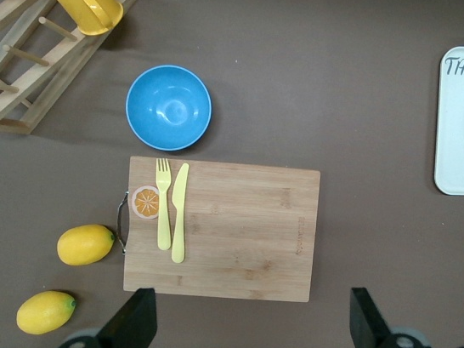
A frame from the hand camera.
**Question:** does the cutting board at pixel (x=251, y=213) fall within 90 centimetres of gripper tips
Reply YES or NO.
**Answer:** YES

